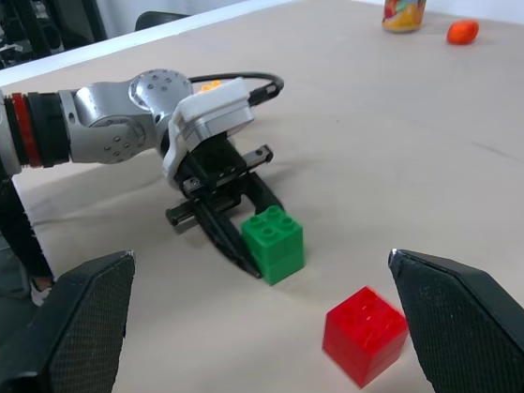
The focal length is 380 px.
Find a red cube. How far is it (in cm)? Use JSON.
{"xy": [364, 333], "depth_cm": 17.7}
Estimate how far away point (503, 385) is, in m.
0.06
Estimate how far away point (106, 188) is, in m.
0.36
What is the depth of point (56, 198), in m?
0.36
